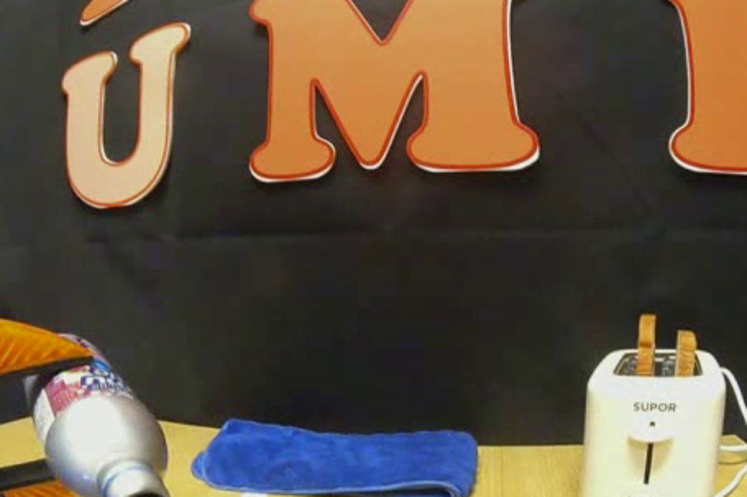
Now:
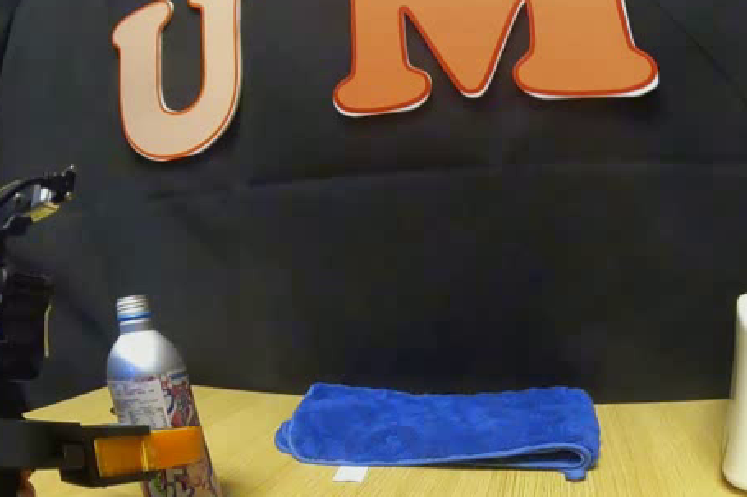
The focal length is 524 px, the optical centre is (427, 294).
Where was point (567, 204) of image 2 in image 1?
[450, 266]
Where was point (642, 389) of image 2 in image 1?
[525, 433]
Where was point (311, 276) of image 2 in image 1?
[227, 322]
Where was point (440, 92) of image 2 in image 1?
[342, 163]
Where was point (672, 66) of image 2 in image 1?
[554, 138]
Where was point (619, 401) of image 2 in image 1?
[502, 443]
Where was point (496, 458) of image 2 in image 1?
[377, 491]
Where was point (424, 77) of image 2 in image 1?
[328, 148]
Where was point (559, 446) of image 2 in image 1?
[432, 483]
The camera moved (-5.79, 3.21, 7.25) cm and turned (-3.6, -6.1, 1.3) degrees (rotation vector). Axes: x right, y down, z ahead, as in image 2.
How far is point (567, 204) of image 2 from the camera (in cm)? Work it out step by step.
In image 1: (450, 266)
Lens distortion: too large to triangulate
Estimated depth ≈ 54.5 cm
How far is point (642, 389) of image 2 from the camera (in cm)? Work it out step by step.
In image 1: (525, 433)
Lens distortion: too large to triangulate
Estimated depth ≈ 57.9 cm
